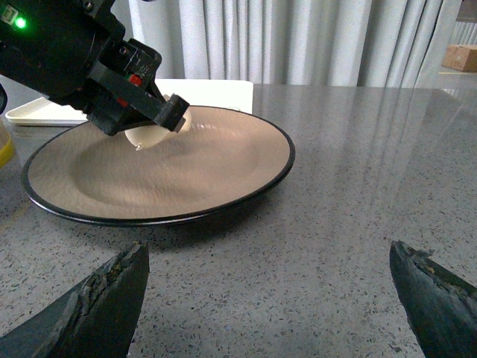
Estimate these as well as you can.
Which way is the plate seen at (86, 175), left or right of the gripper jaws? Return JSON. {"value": "left"}
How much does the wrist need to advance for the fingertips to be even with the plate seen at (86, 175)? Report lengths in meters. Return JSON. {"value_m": 0.151}
